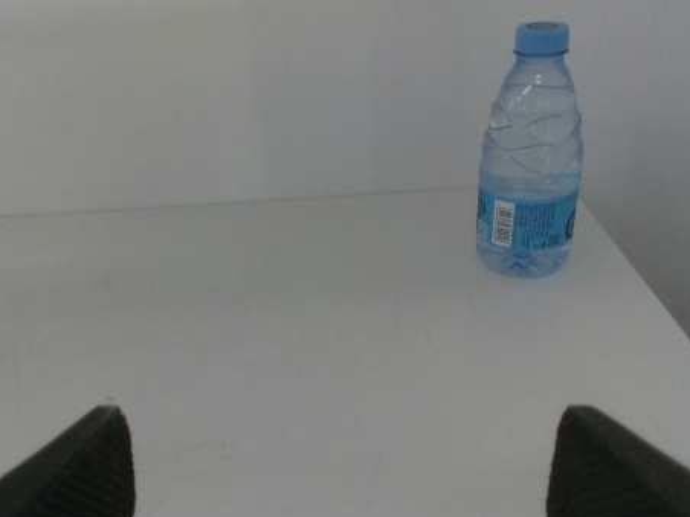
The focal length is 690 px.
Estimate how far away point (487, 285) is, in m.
0.485
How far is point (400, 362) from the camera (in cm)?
41.7
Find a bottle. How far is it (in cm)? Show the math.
Position in the image: (535, 139)
Edges: (484, 143), (582, 154)
Apparent span = √((582 − 484)² + (154 − 143)²) = 99 px
Physical span ≈ 6.2 cm
Distance = focal length × physical span ÷ apparent span = 690 × 6.2 ÷ 99 = 43.2 cm
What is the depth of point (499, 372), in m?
0.402
